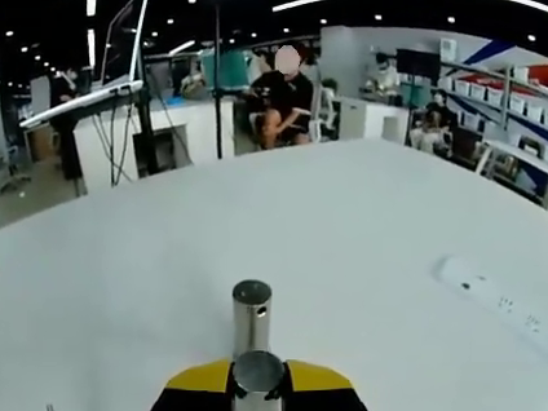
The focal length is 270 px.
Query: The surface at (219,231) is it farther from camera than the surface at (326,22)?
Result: no
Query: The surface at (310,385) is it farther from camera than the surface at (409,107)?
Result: no
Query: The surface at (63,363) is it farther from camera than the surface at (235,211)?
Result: no
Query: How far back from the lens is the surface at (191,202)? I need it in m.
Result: The distance between the lens and the surface at (191,202) is 0.367 m.
